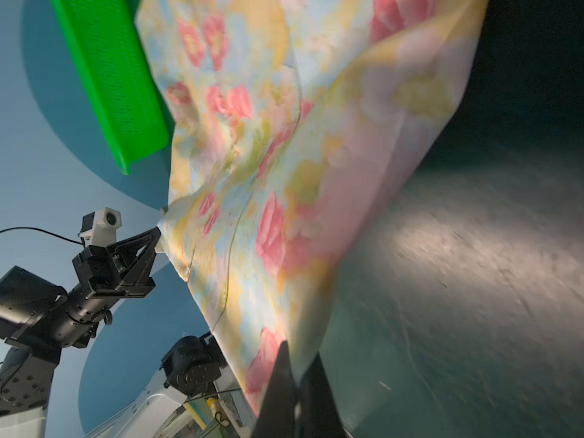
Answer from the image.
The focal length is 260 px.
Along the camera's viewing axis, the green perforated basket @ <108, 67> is 42.0 centimeters out.
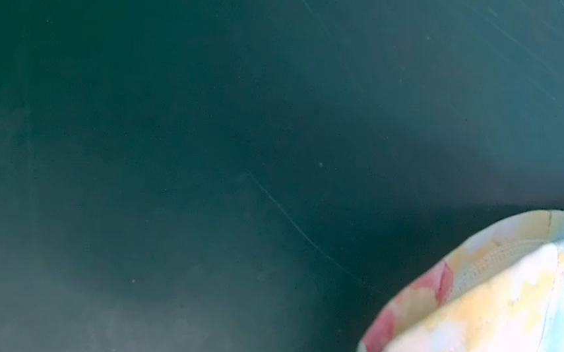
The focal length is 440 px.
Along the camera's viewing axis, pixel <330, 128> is 14.5 centimeters out.
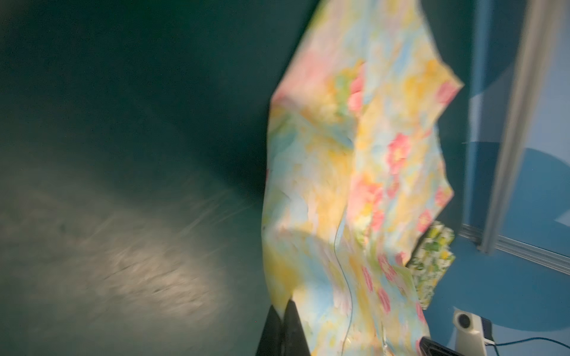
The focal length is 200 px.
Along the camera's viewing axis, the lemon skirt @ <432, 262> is 47.1 centimeters out.
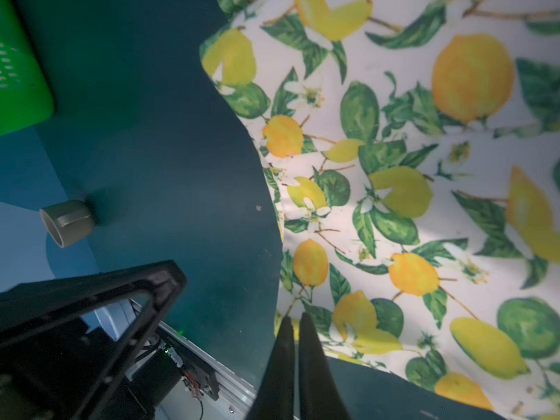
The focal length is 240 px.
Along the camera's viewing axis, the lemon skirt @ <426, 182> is 9.2 centimeters out.
